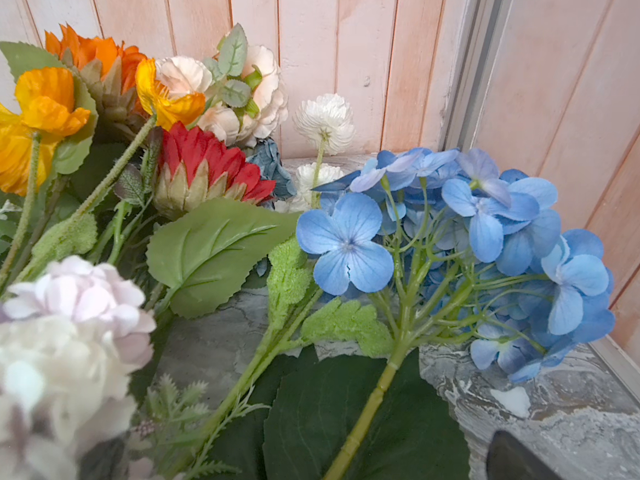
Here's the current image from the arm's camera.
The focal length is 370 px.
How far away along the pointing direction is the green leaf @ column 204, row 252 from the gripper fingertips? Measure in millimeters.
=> About 128 millimeters along the axis.
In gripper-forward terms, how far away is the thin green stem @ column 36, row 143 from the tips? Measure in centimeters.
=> Approximately 14.1 centimeters.
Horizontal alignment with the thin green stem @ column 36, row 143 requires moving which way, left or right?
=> Left.
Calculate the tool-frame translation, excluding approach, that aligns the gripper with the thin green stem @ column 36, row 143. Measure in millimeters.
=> The gripper should go 143 millimeters to the left and 43 millimeters up.
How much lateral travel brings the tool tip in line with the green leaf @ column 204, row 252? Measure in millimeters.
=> 56 millimeters to the left, approximately.
